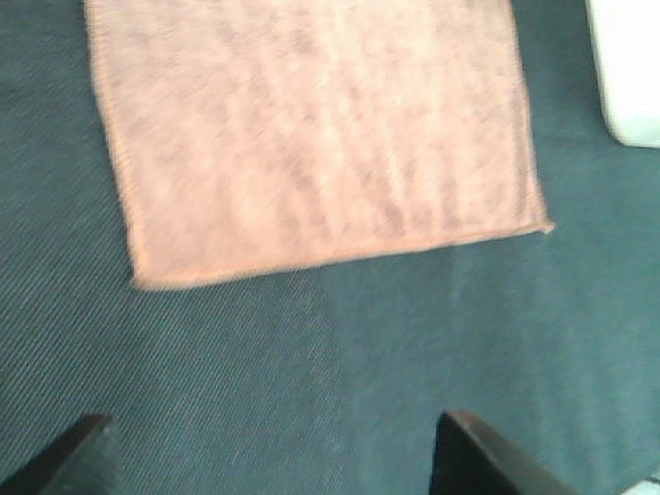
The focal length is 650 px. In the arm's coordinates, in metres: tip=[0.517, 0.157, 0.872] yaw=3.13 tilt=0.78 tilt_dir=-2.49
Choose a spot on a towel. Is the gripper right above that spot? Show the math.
Towel: at (320, 131)
Going straight down, the gripper lands at: (17, 402)
Error right in the picture ≈ 0.152 m
Error up in the picture ≈ 0.135 m
Picture right, in the arm's axes = (cos(yaw), sin(yaw)) = (cos(3.13), sin(3.13)) = (-1.000, 0.012)
Picture up, in the arm's axes = (-sin(yaw), cos(yaw)) = (-0.012, -1.000)
Move = error right × picture right + error up × picture up = 0.152 × (-1.000, 0.012) + 0.135 × (-0.012, -1.000) = (-0.154, -0.133) m
New position = tip + move = (0.517, 0.157) + (-0.154, -0.133) = (0.363, 0.024) m
Distance to move = √((-0.154)² + (-0.133)²) = 0.203 m
Lined up (within 0.02 m)? 0.203 ≥ 0.02, so no
